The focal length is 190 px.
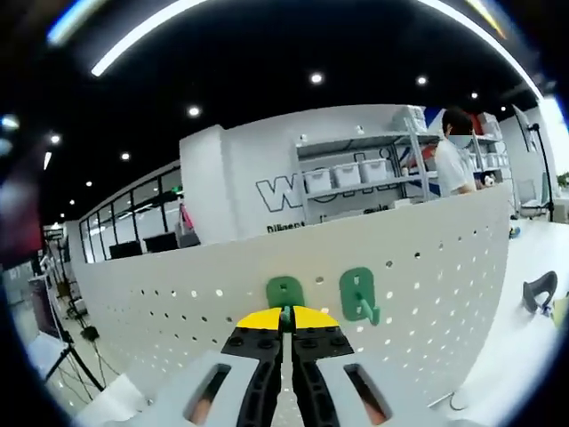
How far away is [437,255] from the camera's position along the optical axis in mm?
114

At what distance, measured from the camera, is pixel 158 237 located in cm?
294.9

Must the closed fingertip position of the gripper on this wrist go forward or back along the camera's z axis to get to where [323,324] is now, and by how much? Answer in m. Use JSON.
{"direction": "back", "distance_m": 0.040}

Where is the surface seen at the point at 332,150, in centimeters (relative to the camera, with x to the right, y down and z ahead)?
(57.9, -88.2, 224.1)

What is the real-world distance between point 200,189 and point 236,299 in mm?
2555

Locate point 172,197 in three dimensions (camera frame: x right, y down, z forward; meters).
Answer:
(-2.231, -0.443, 3.154)

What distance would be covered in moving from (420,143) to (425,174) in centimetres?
69.8

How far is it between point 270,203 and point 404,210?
2470 mm

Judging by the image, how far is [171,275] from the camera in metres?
0.137

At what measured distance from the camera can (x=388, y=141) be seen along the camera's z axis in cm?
214.4

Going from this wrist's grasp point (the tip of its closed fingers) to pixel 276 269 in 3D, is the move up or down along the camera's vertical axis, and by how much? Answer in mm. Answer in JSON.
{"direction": "up", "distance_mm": 20}

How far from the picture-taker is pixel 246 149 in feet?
8.420

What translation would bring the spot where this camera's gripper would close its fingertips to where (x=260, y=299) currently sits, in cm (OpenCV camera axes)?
(-3.1, 0.4, 0.3)

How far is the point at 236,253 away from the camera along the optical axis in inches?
5.09

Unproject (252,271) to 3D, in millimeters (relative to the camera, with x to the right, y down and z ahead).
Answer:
(-25, 37, 129)

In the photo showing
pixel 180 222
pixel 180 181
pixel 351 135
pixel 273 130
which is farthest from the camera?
pixel 180 181

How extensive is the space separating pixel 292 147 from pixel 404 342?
1.974 m

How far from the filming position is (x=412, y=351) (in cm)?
12.2

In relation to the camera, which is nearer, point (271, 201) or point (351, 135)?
point (351, 135)

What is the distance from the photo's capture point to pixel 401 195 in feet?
7.832

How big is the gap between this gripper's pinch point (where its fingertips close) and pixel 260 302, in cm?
3.3

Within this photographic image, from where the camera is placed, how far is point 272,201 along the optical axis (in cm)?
255.3

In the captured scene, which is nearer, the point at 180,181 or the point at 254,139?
the point at 254,139

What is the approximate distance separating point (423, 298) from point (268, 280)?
5.17 inches

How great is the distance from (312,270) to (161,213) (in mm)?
4010

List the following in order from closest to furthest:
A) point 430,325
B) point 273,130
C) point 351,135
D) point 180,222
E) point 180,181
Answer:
point 430,325 → point 351,135 → point 180,222 → point 273,130 → point 180,181

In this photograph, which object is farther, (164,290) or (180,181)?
(180,181)
